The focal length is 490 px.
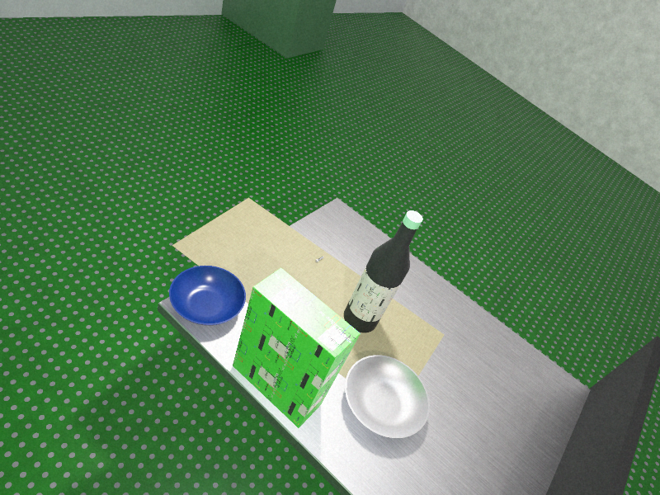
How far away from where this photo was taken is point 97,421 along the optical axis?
1359 mm

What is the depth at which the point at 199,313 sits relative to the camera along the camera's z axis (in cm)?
95.6

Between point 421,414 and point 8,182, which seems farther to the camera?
point 8,182

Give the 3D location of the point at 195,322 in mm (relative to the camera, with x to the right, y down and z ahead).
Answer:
(-247, 138, 903)

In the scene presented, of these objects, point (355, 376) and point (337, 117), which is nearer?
point (355, 376)

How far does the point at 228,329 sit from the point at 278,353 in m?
0.203

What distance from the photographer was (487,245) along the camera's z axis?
7.899 feet

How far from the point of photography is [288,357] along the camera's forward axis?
2.534 ft

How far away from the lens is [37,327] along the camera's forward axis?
4.912 feet

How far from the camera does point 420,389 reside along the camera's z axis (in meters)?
0.947

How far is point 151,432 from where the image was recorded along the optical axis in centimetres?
137.6

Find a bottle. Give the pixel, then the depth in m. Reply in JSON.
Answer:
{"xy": [382, 277], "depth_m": 0.919}

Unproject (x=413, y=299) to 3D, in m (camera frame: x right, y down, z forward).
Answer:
(0.194, 0.121, 1.145)

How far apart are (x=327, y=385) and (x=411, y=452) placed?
215mm

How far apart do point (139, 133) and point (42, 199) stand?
0.580 metres

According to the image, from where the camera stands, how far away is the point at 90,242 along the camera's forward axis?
176.9cm

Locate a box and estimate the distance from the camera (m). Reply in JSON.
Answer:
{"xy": [292, 346], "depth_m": 0.751}

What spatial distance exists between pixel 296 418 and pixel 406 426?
0.206 m

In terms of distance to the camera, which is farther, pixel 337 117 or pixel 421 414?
pixel 337 117

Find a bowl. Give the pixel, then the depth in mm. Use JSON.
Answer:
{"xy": [387, 396], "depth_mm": 942}
